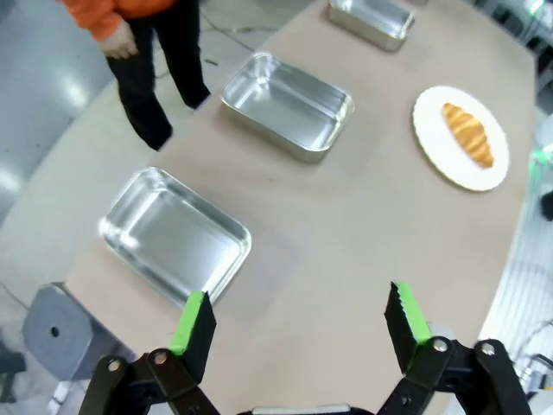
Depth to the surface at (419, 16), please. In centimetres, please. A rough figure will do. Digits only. 63
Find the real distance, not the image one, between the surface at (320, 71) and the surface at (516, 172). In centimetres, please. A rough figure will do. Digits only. 45
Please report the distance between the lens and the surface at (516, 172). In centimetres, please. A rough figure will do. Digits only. 51
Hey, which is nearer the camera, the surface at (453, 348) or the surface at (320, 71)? surface at (453, 348)
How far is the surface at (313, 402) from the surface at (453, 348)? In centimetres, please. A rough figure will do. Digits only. 36
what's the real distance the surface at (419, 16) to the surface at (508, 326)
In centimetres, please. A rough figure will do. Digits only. 80
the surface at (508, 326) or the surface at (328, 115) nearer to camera surface at (328, 115)
